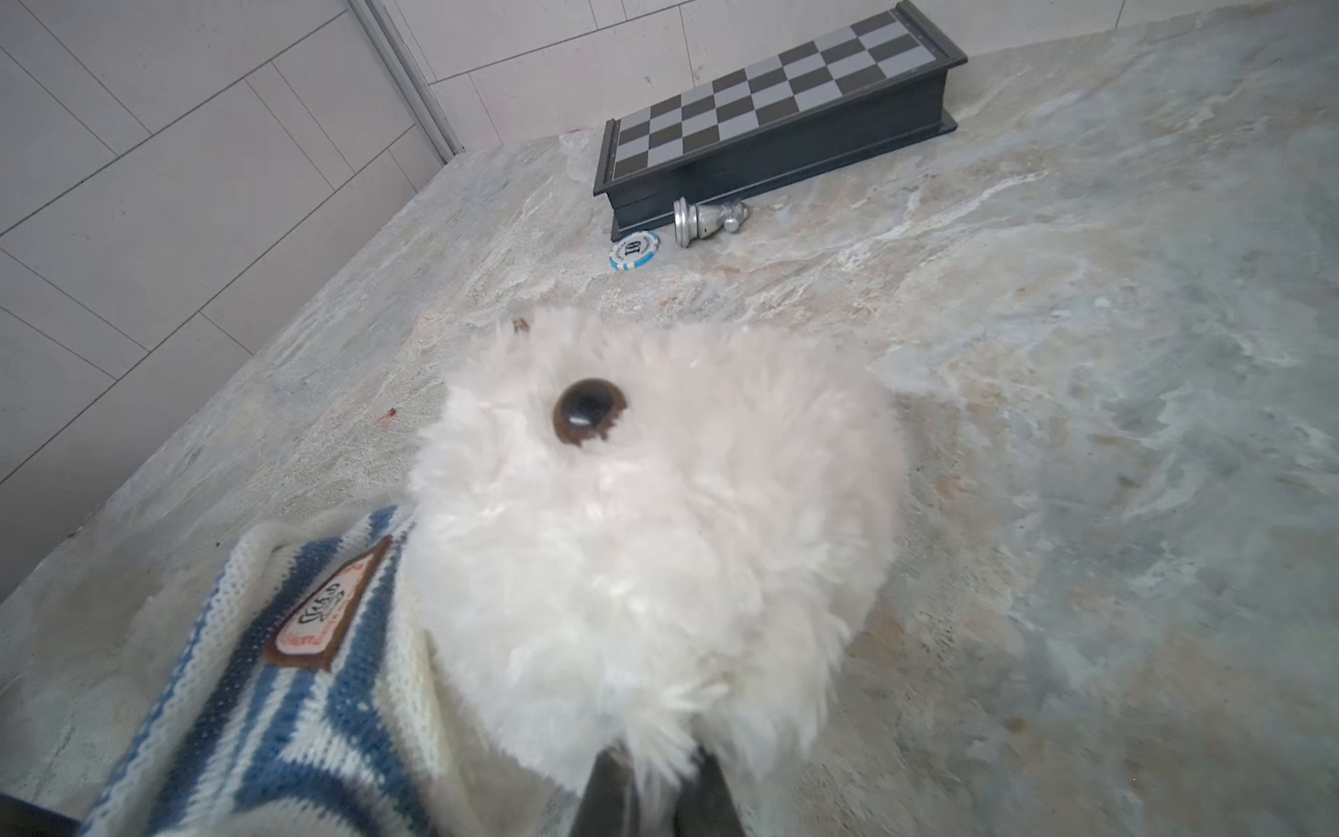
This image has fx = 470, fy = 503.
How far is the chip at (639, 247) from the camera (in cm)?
35.9
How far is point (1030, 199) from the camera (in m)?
0.260
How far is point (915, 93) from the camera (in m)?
0.305
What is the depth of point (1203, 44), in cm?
28.2
